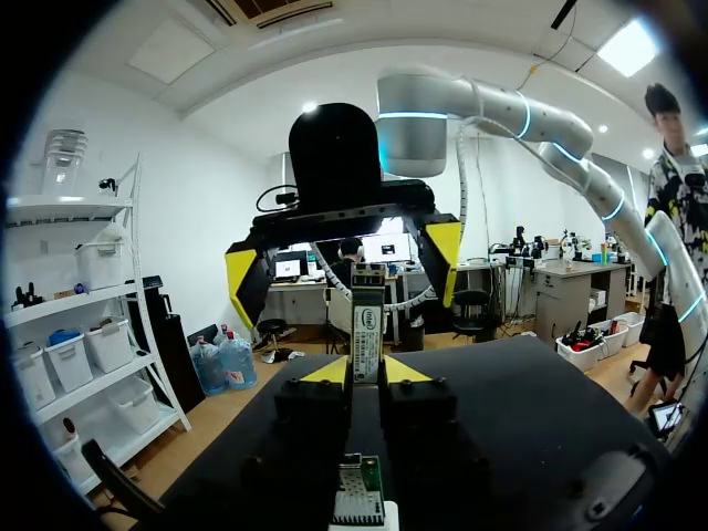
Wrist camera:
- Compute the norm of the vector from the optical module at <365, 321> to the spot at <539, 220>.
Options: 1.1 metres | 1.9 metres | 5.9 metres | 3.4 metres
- 3.4 metres
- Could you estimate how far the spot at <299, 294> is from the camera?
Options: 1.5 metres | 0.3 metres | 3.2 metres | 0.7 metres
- 3.2 metres
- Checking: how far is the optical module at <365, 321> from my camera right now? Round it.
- 0.1 metres.
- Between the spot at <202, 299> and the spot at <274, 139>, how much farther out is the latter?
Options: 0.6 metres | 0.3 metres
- 0.6 metres
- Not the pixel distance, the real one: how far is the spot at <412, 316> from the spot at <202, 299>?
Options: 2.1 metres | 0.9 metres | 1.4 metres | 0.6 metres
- 2.1 metres
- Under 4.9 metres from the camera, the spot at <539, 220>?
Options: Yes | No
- Yes
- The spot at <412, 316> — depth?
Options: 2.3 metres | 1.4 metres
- 2.3 metres
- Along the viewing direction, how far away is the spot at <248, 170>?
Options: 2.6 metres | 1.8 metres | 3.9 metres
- 2.6 metres
